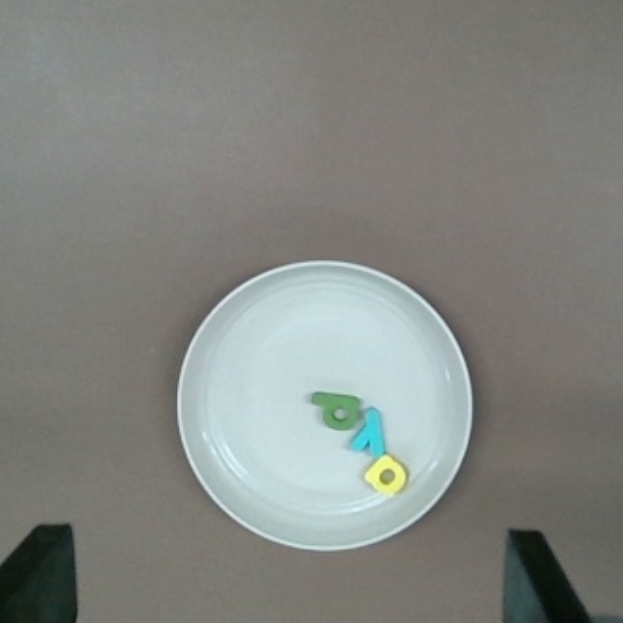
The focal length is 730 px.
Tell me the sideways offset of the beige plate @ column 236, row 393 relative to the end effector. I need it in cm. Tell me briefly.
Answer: Just about 6.1 cm left.
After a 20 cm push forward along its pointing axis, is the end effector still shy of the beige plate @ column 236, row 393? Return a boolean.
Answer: True
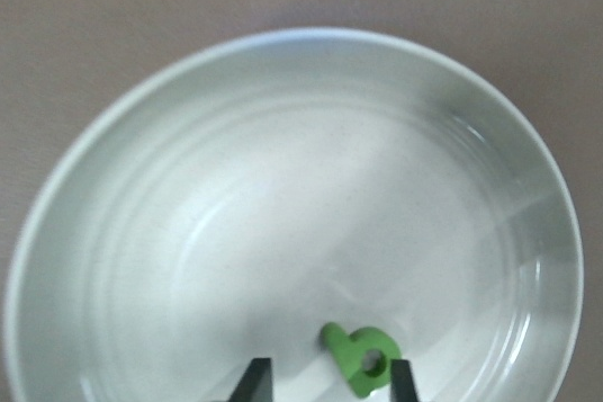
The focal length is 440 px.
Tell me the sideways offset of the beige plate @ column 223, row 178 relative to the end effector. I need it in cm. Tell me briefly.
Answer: Just about 3.6 cm left.
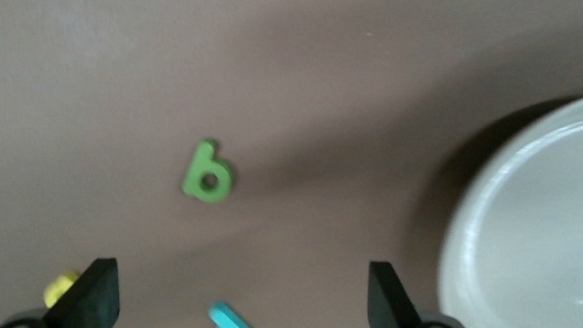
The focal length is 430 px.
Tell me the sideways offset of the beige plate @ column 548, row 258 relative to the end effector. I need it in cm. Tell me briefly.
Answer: Just about 16.9 cm right.
